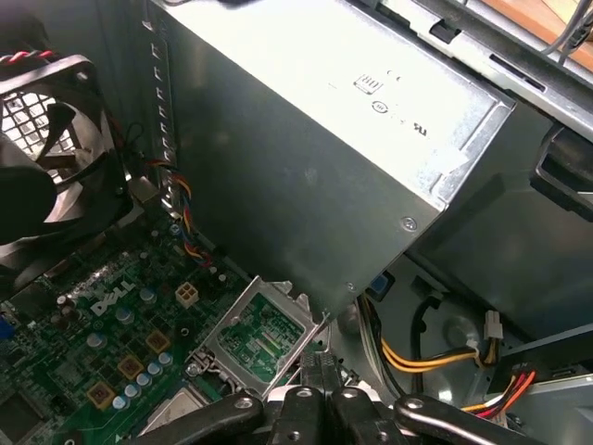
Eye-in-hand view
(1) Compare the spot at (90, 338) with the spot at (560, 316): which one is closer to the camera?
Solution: The spot at (90, 338).
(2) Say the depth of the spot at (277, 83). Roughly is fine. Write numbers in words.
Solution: Fourteen centimetres.
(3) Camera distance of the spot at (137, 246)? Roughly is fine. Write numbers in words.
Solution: Twenty-four centimetres.
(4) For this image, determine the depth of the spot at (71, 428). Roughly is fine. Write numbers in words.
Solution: Eighteen centimetres.
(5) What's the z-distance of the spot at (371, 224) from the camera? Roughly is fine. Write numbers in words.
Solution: Fifteen centimetres.
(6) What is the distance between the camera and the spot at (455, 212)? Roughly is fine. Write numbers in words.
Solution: Twenty-four centimetres.
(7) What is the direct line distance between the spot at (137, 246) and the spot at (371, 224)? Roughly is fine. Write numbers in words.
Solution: Sixteen centimetres.
